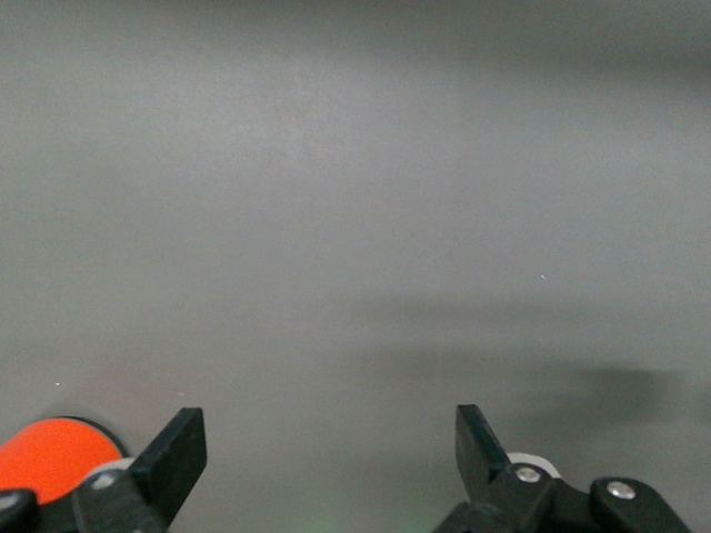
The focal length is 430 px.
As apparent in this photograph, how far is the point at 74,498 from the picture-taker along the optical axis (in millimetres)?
106

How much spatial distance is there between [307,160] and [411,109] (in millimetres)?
151

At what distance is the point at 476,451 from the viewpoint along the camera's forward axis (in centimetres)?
12.3

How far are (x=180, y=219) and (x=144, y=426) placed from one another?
318 millimetres

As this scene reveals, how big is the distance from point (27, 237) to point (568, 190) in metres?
0.742

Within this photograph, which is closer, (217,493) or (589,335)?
(589,335)

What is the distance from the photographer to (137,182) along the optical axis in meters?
0.576

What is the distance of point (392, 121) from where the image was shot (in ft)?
1.835

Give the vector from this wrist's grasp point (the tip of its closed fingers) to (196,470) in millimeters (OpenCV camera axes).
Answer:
(-44, 4, -21)

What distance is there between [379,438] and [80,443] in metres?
0.418

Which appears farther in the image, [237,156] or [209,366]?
[209,366]

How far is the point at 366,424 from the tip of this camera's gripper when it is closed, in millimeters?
501

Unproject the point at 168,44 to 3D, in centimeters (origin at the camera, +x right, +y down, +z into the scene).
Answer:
(-24.3, -28.9, 54.4)

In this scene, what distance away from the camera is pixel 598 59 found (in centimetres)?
54.3

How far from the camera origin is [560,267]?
594 millimetres

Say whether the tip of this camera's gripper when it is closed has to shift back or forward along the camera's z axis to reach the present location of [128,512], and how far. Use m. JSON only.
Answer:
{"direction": "back", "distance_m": 0.070}

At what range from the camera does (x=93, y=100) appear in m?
0.557

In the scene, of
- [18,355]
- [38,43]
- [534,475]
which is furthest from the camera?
[18,355]

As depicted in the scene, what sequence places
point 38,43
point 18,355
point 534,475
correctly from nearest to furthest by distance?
point 534,475
point 38,43
point 18,355

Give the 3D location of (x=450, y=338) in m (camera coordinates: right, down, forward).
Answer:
(0.130, 0.095, 0.612)

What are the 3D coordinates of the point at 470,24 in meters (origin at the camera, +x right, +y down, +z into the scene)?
(0.140, -0.310, 0.537)

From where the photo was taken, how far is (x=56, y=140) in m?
0.566

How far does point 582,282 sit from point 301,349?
406 millimetres

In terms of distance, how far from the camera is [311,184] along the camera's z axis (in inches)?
22.65

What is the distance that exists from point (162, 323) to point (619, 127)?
0.676m

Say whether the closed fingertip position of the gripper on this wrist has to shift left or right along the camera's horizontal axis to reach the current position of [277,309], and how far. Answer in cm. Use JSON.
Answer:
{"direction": "left", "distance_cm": 10.5}
